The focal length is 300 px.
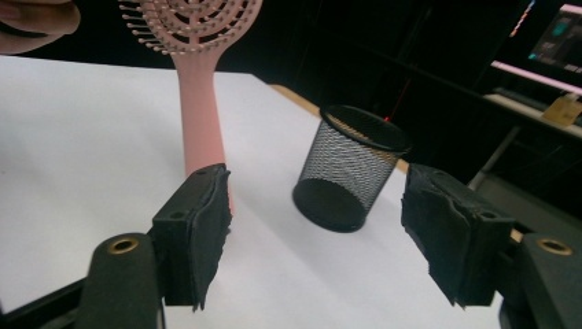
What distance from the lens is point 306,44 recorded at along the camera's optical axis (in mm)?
1510

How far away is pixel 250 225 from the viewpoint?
26.1 centimetres

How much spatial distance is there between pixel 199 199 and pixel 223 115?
0.378 m

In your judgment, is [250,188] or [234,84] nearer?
[250,188]

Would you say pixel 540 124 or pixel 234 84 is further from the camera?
pixel 540 124

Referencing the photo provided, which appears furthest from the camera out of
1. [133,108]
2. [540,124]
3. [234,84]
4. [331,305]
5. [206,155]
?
[540,124]

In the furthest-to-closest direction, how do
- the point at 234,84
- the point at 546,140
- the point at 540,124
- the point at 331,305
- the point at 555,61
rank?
1. the point at 546,140
2. the point at 555,61
3. the point at 540,124
4. the point at 234,84
5. the point at 331,305

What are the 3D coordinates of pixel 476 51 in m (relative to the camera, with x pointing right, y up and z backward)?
(0.868, 0.526, -1.378)

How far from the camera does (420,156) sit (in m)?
1.724

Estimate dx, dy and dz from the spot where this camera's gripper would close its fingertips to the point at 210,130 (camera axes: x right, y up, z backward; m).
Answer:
(-0.056, 0.026, -0.064)

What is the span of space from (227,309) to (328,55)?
162.8 centimetres

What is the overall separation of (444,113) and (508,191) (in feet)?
1.650

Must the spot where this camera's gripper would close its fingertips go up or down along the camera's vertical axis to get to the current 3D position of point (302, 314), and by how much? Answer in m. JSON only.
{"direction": "down", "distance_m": 0.096}

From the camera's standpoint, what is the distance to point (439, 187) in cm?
8.2

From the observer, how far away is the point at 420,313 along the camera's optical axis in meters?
0.235

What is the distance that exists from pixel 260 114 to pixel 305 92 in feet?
4.110

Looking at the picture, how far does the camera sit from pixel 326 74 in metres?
1.684

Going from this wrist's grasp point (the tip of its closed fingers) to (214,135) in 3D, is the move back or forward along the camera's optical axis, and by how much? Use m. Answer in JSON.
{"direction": "forward", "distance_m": 0.065}

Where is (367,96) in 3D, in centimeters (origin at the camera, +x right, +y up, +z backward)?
(41.5, 36.6, -161.2)

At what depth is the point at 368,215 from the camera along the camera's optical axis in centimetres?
33.1

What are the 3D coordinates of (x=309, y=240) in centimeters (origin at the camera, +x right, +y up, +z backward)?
(1.7, -6.8, -26.8)

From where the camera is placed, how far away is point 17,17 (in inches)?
6.46

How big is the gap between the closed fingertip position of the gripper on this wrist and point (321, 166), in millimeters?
161

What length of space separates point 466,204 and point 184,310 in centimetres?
17.2

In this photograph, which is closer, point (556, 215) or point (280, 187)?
point (280, 187)

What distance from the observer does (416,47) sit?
1596 millimetres

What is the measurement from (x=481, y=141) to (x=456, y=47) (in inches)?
19.12
